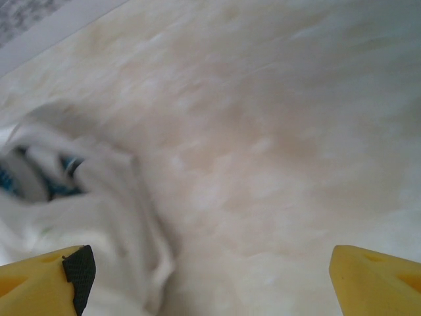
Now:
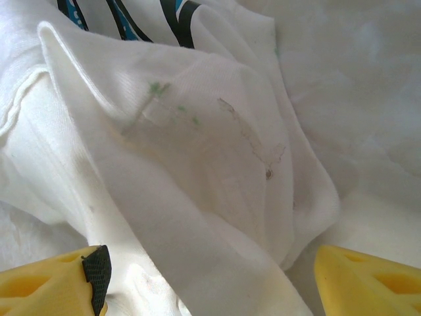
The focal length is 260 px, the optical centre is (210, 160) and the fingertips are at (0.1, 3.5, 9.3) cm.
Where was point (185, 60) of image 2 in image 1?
[63, 208]
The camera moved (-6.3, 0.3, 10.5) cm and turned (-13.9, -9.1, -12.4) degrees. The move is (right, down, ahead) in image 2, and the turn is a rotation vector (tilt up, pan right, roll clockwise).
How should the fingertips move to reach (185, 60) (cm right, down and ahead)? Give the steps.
Same point in image 1: (63, 208)
Lens distortion: small
With the camera's turn undone = (63, 208) rotated by (13.9, 9.1, 12.4) degrees = (114, 118)
Shift in x = 114 - 185 = -71 px
Pixels from centre = 114 - 210 = -96 px
Depth = (focal length × move right - pixels from centre × move ahead) / shift = (260 × (-6.3) - (-96) × 10.5) / (-71) = (-1638 - (-1008)) / (-71) = -630 / (-71) = 8.9 cm
Right of the camera = (x - centre x) × depth / focal length = (185 - 210) × 8.9 / 260 = -0.9 cm
Down from the camera = (y - centre y) × depth / focal length = (60 - 160) × 8.9 / 260 = -3.4 cm
Offset = (right, down, depth) - fingertips = (-0.9, -3.4, 8.9) - (0.1, 3.5, 9.3) = (-1.0, -6.9, -0.4) cm
Would closing now pinch that exact spot? no
